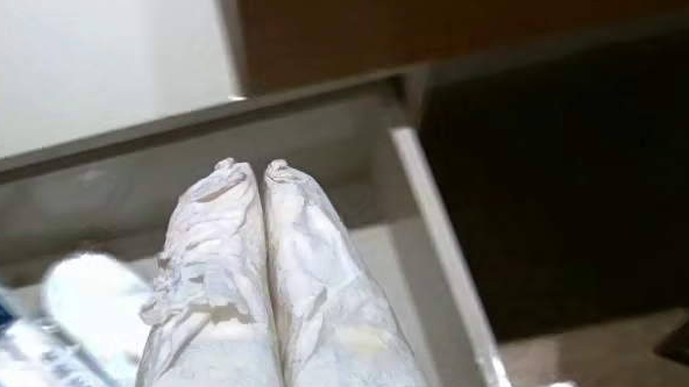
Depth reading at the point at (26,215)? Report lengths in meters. Approx. 0.699 m.
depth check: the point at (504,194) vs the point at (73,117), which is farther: The point at (504,194).
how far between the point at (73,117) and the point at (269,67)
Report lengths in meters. Approx. 0.156 m.
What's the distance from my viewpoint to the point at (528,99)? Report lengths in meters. Approx. 1.334 m.
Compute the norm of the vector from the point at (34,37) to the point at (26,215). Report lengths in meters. Approx. 0.194 m.
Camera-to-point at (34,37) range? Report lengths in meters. Approx. 0.592 m.
